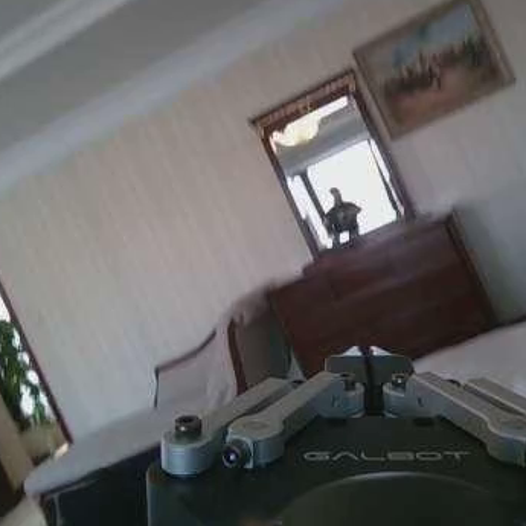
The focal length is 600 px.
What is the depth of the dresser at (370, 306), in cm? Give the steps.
True size ~ 110.7 cm
Endpoints: (289, 339), (472, 265)
Apparent size = sqrt((472 - 289)**2 + (339 - 265)**2) = 197 px
Depth = focal length * true size / apparent size = 600 * 110.7 / 197 = 337.2 cm
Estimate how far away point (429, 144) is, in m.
3.562
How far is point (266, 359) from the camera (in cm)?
348.5
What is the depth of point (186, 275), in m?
3.983
